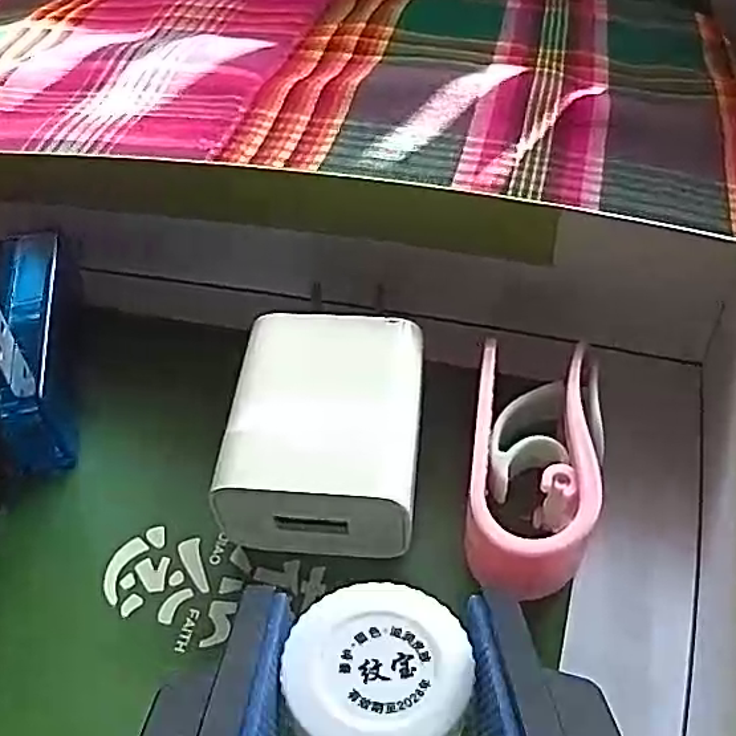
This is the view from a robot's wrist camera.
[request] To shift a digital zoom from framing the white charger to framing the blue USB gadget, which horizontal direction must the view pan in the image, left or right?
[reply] left
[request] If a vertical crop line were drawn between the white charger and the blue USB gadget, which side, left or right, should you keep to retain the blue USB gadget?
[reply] left
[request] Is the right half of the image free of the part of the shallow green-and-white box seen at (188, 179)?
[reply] yes
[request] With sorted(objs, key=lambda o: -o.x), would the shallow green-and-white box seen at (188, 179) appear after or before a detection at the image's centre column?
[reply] after
